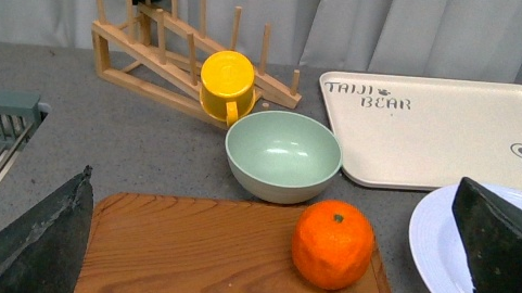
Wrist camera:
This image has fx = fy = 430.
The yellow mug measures 6.8 centimeters across.
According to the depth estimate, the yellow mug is 53.3 centimeters from the camera.
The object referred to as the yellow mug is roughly 9.6 centimeters long.
